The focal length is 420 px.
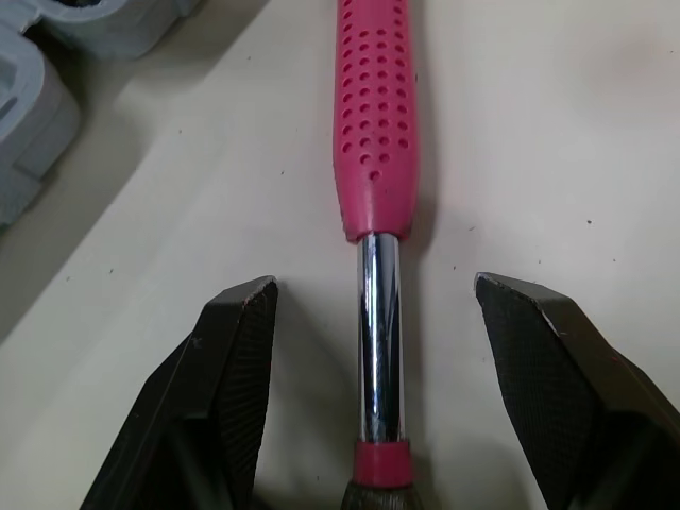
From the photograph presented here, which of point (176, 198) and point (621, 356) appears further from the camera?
point (176, 198)

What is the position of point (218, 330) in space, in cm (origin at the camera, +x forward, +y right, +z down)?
(7.0, -2.1, 1.2)

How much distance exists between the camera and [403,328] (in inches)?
3.77

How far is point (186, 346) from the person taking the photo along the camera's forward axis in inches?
2.65

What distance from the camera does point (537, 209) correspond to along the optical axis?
4.00 inches

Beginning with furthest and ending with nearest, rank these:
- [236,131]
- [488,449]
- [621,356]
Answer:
[236,131] → [488,449] → [621,356]

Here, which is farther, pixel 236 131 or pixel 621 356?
pixel 236 131

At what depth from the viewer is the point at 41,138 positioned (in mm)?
97

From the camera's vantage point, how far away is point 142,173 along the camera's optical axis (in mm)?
107

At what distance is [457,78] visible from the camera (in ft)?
0.363

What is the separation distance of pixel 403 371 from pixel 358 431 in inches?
0.65

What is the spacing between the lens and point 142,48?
4.39 inches

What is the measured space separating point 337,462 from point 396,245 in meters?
0.050

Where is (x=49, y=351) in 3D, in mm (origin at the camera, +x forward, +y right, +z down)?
(97, -69, 22)

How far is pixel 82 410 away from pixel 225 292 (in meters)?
0.043

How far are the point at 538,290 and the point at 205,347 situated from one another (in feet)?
0.209

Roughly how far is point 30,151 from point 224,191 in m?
0.045

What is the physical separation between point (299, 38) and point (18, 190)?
82 millimetres

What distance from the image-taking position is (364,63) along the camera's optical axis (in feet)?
0.351

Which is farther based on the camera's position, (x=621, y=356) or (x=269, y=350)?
(x=269, y=350)

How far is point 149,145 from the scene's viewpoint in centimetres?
10.9

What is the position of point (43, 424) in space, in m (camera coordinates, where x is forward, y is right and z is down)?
(0.093, -0.067, 0.038)

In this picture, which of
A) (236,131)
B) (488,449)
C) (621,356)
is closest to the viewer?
(621,356)
